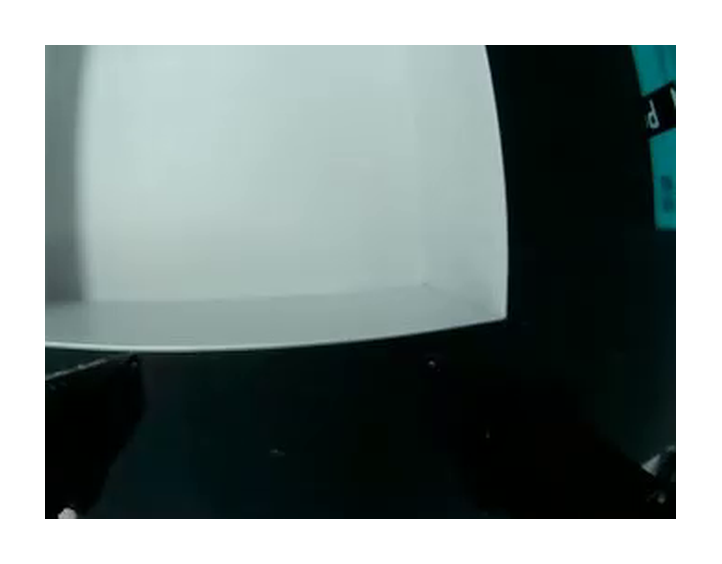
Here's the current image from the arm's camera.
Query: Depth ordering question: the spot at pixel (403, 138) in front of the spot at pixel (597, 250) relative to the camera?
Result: yes
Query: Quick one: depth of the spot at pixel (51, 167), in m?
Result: 0.275
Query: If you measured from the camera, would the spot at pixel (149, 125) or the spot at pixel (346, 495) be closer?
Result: spot at pixel (149, 125)
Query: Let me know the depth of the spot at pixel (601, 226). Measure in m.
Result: 0.414
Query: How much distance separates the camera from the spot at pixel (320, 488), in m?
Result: 0.385
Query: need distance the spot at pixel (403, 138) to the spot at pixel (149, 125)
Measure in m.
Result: 0.237
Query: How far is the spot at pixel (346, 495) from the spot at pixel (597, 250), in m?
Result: 0.402
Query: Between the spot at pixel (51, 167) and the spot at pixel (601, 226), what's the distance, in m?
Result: 0.613
